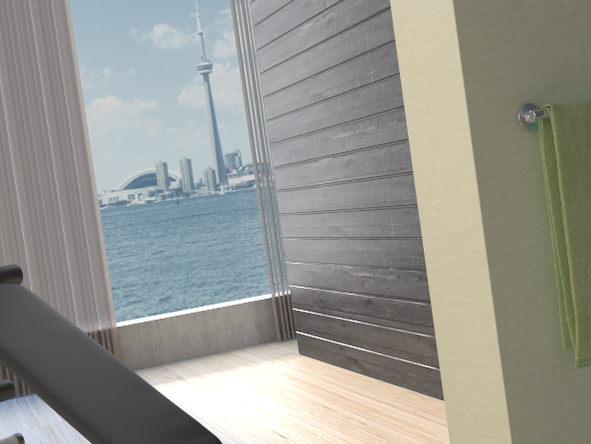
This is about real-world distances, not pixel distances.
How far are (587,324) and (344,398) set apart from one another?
2321 mm

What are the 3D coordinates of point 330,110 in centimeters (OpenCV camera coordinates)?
(16, -50, 395)

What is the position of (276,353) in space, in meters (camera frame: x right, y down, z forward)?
(-0.11, 0.73, 4.87)

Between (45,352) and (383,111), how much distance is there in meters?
1.57

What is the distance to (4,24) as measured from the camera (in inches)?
184

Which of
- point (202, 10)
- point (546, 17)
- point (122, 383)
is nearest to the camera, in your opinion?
point (546, 17)

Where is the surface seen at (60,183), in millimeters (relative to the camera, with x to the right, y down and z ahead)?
(-1266, -207, 4776)

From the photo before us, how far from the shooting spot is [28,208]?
471 cm

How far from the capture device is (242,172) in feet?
113

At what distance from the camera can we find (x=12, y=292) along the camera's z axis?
3.24m

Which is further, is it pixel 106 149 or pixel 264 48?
pixel 106 149

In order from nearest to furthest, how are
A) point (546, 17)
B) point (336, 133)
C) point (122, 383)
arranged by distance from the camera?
point (546, 17)
point (122, 383)
point (336, 133)

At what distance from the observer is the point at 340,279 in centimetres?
411

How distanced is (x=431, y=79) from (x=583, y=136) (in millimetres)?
269

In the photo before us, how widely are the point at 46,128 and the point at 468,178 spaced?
3728 mm

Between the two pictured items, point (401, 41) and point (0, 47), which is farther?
point (0, 47)

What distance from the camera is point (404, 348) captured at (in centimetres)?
362

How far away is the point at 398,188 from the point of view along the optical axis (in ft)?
11.4

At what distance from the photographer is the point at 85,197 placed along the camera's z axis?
4.84 m

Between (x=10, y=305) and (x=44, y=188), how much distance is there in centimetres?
167

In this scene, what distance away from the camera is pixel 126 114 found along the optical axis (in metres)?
34.9

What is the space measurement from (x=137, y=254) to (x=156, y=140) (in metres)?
4.56

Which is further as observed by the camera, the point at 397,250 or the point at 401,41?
the point at 397,250
